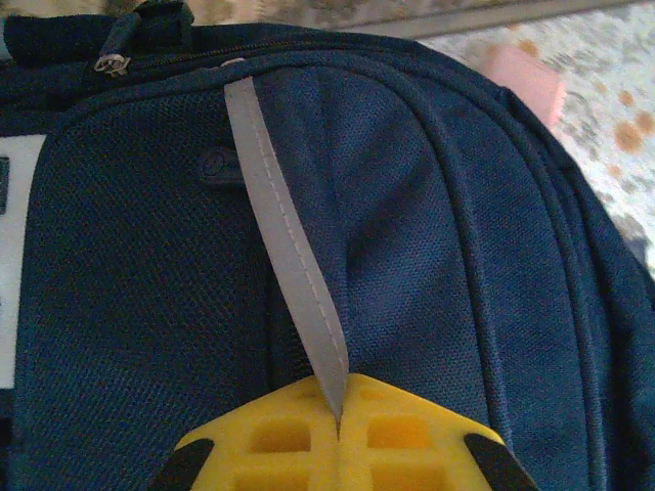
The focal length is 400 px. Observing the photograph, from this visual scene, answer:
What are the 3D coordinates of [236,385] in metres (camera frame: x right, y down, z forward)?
(-0.024, 0.035, 0.100)

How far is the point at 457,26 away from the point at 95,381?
50.4 cm

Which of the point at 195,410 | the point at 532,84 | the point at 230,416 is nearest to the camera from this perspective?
the point at 230,416

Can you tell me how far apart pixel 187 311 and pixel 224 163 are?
1.60 inches

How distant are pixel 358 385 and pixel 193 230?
0.196 ft

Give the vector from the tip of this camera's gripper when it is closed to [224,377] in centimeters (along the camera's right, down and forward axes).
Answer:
(-2.9, -0.1, 0.7)

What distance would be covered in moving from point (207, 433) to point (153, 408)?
0.142 feet

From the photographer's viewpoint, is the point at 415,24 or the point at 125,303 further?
the point at 415,24

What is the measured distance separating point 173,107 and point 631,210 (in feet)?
1.695

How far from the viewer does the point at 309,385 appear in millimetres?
83

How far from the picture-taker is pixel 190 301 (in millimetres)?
104

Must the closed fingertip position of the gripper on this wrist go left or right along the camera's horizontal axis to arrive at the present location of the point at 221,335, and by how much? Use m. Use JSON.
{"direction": "left", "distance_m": 0.030}

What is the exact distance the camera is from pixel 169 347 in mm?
103

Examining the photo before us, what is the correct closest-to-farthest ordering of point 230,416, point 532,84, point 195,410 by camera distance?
point 230,416, point 195,410, point 532,84

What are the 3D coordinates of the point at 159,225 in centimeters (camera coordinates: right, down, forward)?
(-4.7, -0.6, 10.9)

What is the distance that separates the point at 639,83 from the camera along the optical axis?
1.638 ft

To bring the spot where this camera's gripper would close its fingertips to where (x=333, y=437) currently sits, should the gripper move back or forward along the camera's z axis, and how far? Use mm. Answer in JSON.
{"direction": "back", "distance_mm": 30}

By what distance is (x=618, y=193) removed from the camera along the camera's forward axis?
17.81 inches

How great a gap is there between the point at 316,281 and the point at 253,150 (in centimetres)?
3.5

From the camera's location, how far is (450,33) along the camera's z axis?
0.452 metres

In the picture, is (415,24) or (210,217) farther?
(415,24)

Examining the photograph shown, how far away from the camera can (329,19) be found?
411 mm

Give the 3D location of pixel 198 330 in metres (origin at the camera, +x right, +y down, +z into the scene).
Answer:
(-0.034, 0.022, 0.103)

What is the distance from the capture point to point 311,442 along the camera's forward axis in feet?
0.207

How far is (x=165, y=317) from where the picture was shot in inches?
4.11

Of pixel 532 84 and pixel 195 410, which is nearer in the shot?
pixel 195 410

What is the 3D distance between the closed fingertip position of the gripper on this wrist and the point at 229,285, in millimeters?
38
